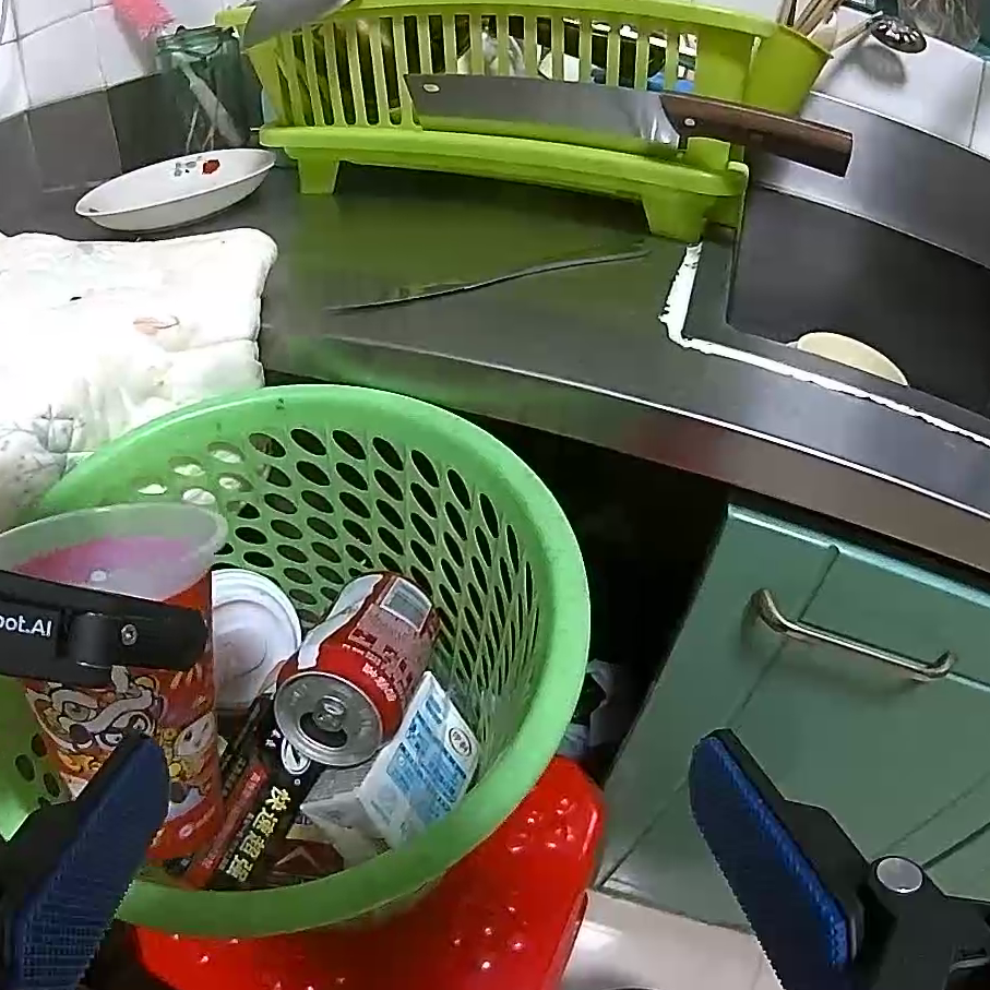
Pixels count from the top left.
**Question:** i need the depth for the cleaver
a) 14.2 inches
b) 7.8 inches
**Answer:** a

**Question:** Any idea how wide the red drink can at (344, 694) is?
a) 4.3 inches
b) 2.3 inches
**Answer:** b

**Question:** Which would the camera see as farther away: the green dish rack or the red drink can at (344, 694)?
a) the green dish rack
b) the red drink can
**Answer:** a

